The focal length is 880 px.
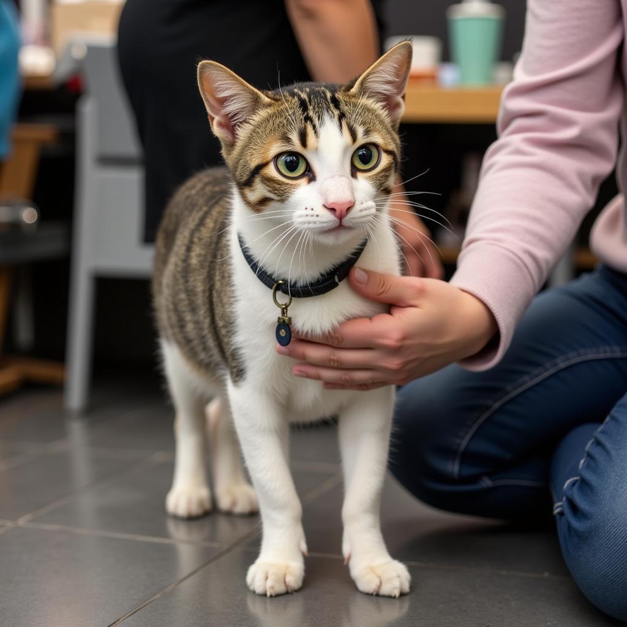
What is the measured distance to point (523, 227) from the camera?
1309 mm

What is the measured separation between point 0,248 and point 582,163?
1.91m

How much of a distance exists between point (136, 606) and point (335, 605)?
0.28 metres

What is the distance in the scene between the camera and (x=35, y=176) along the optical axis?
11.4 ft

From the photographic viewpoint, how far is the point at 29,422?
251cm

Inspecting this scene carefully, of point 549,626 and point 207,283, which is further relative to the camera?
point 207,283

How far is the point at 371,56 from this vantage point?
1725 mm

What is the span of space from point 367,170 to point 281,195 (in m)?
0.12

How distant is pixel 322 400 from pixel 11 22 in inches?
81.1

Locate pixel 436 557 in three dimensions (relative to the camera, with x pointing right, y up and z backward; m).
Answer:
(0.20, -0.39, -1.42)

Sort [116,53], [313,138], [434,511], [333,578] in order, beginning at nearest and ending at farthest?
[313,138] → [333,578] → [434,511] → [116,53]

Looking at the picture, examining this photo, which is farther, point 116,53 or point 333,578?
point 116,53

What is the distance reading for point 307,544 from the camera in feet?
4.85

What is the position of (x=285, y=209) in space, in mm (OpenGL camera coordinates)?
(-36, 132, -1119)

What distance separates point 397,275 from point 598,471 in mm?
389

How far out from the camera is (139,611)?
48.7 inches

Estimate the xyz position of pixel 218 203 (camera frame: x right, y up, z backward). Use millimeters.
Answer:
(-168, 194, -1556)

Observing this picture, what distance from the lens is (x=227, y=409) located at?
160cm

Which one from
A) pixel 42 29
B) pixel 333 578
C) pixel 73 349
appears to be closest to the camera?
pixel 333 578

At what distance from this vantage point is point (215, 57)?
1.78m

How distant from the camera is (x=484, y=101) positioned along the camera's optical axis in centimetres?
214

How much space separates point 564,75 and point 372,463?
668 mm
